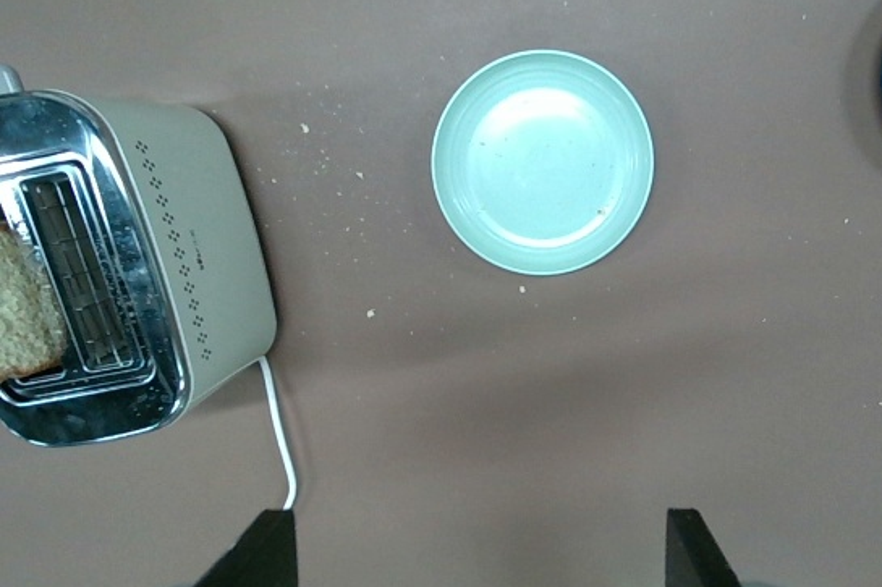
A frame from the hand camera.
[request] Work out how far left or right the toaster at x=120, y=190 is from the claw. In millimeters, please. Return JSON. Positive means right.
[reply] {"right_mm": -261}
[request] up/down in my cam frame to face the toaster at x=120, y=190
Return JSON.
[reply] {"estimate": "up"}
